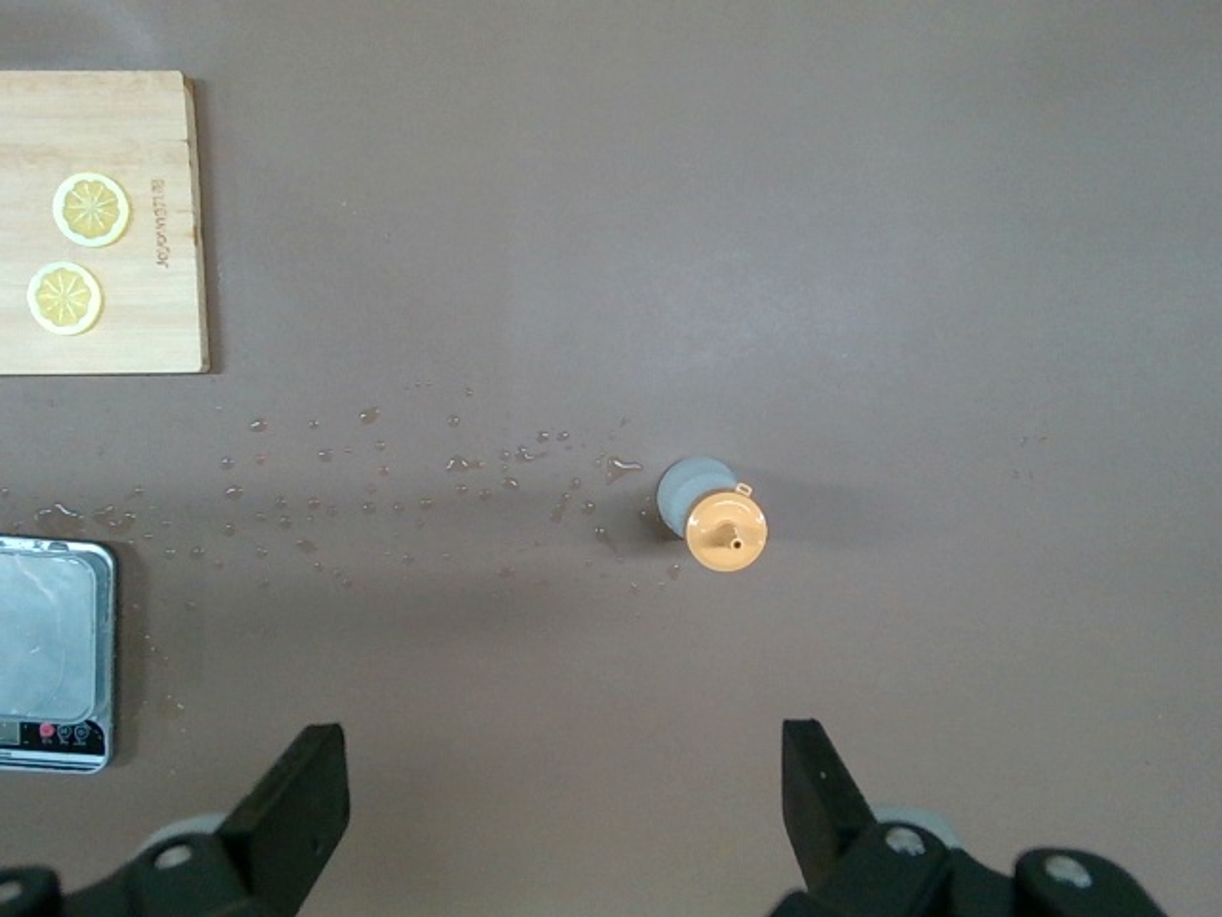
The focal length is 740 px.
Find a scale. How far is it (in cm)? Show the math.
Location: (58, 583)
Edge pixels: (58, 541), (58, 770)
Size in pixels = 770 - 541 = 229 px
Actual size ≈ 20.4 cm
Depth = focal length * actual size / size in pixels = 740 * 20.4 / 229 = 65.9 cm
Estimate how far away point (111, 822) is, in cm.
66.6
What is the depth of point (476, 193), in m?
0.61
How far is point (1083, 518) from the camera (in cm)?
64.5
